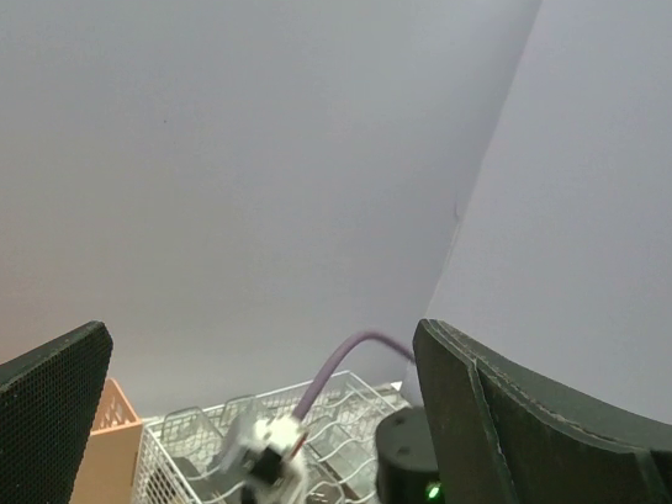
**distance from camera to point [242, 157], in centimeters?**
about 76.9 centimeters

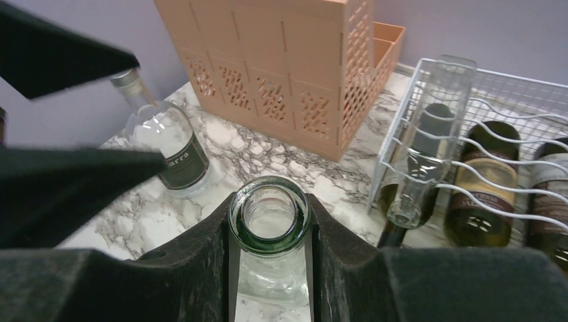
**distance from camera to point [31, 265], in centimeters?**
about 3.3 centimeters

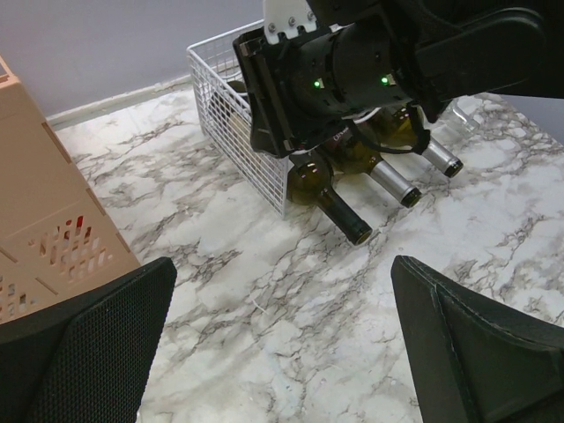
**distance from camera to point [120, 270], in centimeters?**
about 44.3 centimeters

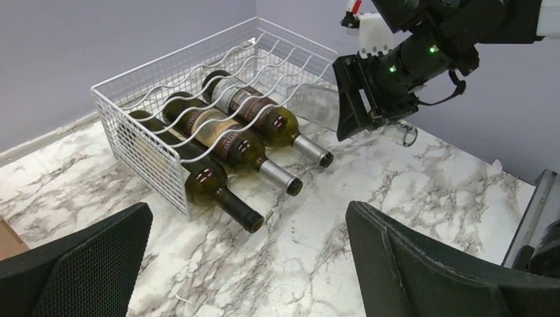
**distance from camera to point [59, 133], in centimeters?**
about 63.1 centimeters

